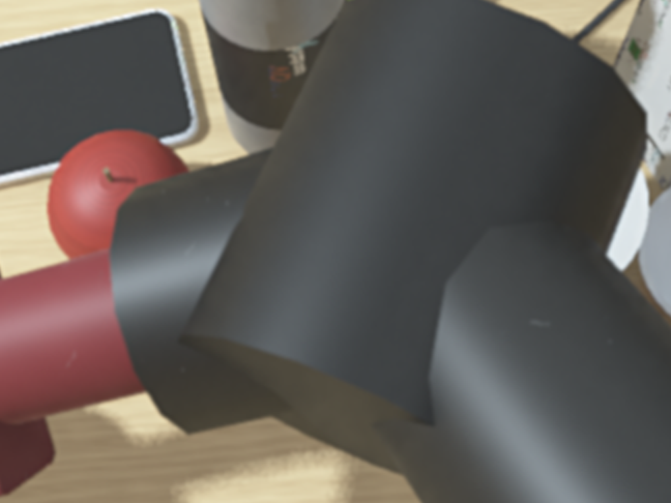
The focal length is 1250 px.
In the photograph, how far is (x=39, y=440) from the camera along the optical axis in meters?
0.370

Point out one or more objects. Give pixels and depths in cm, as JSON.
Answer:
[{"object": "phone", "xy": [28, 105], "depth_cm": 59.6}]

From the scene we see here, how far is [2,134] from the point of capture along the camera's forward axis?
1.939 ft

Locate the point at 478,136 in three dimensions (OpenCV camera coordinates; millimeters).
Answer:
(32, -26, 283)

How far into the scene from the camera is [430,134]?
11.15 inches

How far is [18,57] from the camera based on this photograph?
0.604m

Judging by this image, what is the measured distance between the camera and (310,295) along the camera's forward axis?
0.273 m

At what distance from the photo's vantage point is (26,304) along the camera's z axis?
33.4 centimetres

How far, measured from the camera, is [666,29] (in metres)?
0.506

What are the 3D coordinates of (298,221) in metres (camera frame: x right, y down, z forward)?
(-0.008, -0.007, 0.284)

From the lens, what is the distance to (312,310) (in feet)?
0.889
